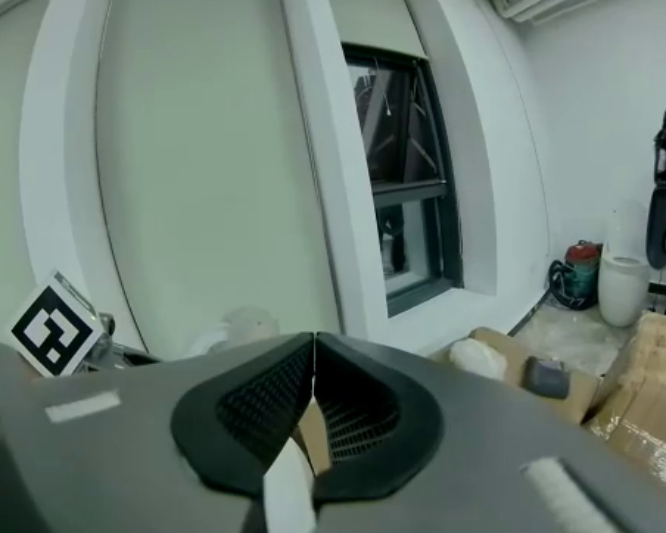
Prompt: If you measured from the camera, would point <357, 323> or point <386, 270> be closer?
Response: Point <357, 323>.

Prompt: If you measured from the camera, would point <438, 78> or point <335, 72> be closer?
Response: Point <335, 72>.

Prompt: is point <402, 155> closer than 200 centimetres to the camera
Reply YES or NO.
Response: YES.

Prompt: Quick one: depth of point <458, 43>? Use centimeters. Round it. Say it as you would aloud.
Response: Seventy-four centimetres.

Prompt: What's the z-distance of point <482, 295> from the camera? Use centimeters. Round it. Say it as you would aloud.
Response: One hundred twenty centimetres.

